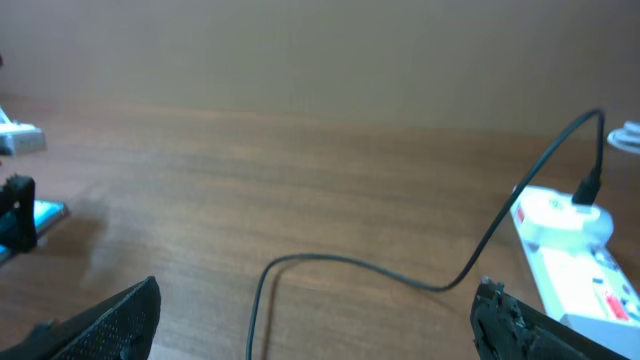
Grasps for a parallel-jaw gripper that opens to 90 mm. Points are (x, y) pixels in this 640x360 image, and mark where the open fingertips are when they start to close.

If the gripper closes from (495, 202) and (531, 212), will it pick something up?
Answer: Yes

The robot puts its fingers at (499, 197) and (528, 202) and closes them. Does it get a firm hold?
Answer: Yes

